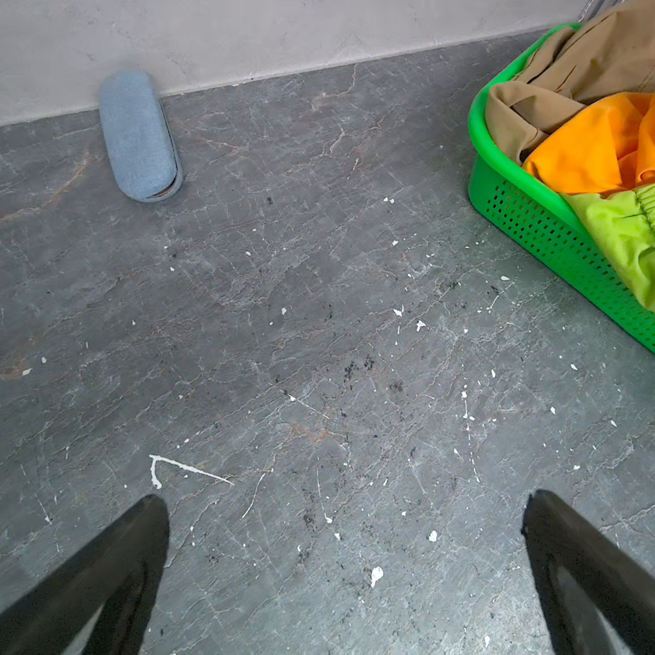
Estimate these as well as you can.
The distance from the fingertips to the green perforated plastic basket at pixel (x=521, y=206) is 0.349 meters.
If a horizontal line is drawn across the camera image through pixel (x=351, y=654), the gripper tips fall above it.
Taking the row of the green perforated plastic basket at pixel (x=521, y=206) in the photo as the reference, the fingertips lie below it.
